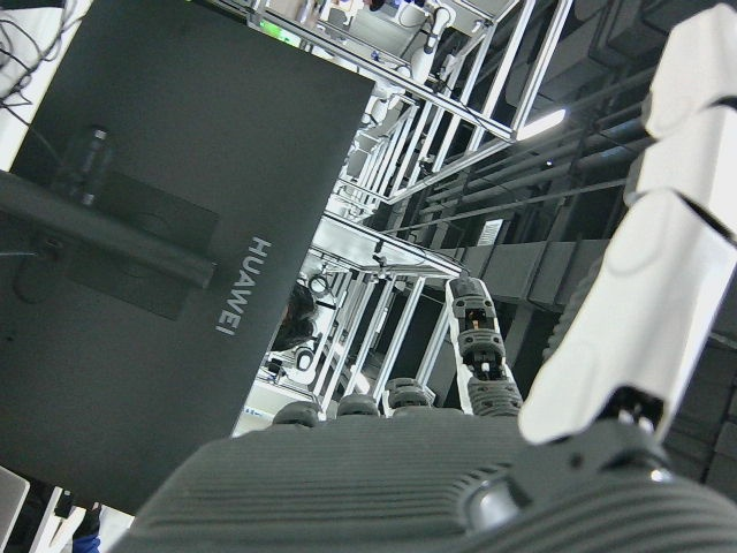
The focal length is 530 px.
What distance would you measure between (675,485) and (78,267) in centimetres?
58.4

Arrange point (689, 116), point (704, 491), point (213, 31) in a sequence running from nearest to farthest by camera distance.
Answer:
1. point (704, 491)
2. point (689, 116)
3. point (213, 31)

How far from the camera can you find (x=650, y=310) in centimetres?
7.9

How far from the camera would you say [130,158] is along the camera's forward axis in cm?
55.7

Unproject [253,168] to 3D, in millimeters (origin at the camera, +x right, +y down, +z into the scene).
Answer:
(-124, -119, 571)

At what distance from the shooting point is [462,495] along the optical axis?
7.9cm

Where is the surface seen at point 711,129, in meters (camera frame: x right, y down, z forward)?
(0.055, -0.024, 0.086)

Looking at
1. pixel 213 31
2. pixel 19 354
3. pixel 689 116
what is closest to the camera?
pixel 689 116

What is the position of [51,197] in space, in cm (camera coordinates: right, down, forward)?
(-27.5, -7.1, 45.9)

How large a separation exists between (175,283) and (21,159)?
208 millimetres

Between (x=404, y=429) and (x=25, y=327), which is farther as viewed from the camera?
(x=25, y=327)

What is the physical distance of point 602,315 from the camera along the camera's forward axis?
84mm

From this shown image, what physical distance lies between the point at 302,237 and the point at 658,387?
518 millimetres

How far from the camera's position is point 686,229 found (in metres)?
0.081

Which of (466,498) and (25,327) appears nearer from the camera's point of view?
(466,498)

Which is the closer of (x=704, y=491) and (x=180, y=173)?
(x=704, y=491)

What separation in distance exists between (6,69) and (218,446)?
28.49 inches

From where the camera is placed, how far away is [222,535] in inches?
2.84

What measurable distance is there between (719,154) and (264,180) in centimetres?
52.4

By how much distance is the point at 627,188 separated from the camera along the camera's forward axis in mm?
95

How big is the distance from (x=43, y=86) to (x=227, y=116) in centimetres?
33.4

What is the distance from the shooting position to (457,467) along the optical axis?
0.287 feet

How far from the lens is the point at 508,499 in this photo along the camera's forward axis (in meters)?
0.080
